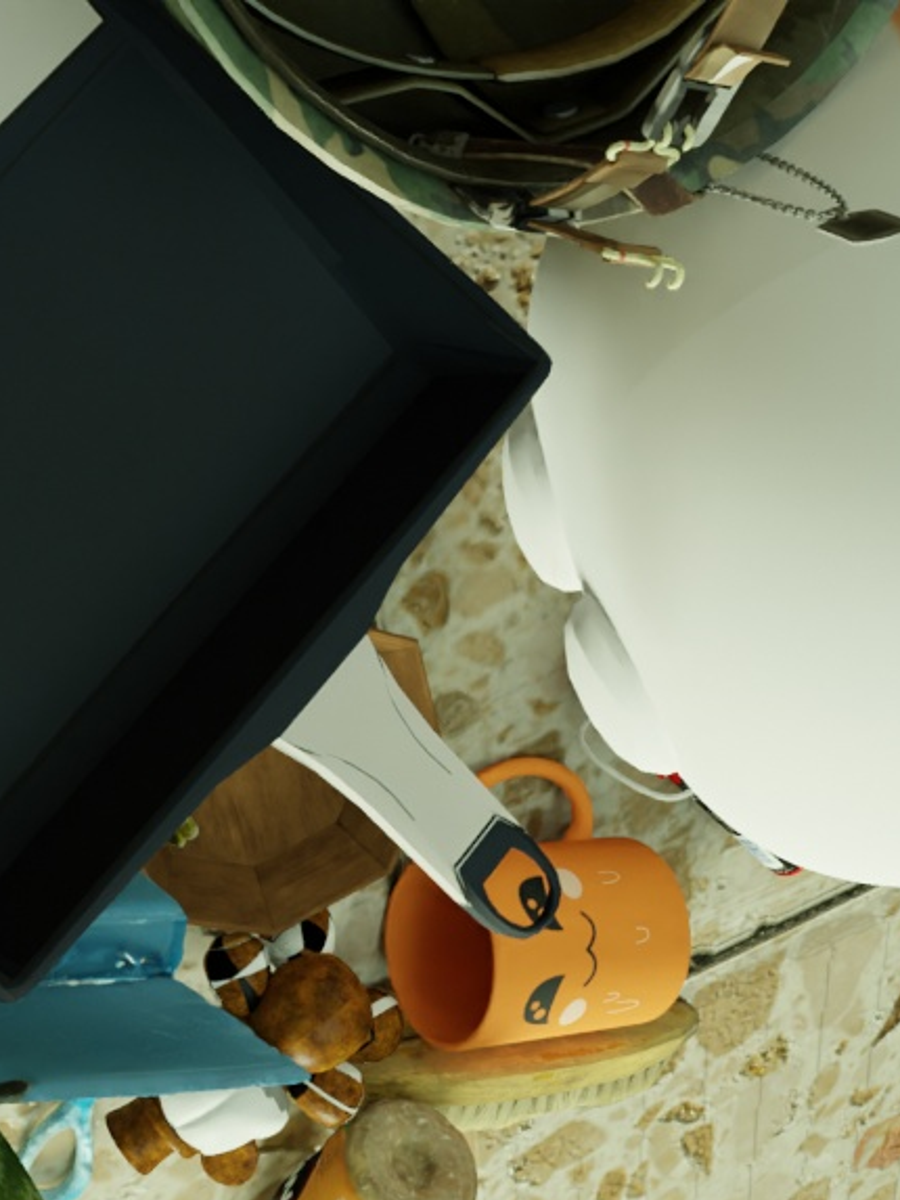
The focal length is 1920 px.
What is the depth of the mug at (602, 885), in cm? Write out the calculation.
Edge pixels: (384, 914), (688, 914)
Physical size: about 12.2 cm
Size in the image = 688 - 384 = 304 px
Distance = focal length * physical size / size in the image = 1920 * 12.2 / 304 = 77.1 cm
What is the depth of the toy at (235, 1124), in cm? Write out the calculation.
Edge pixels: (308, 917), (151, 1172)
Physical size: about 11.3 cm
Size in the image = sqrt((308 - 151)^2 + (1172 - 917)^2) = 299 px
Distance = focal length * physical size / size in the image = 1920 * 11.3 / 299 = 72.6 cm
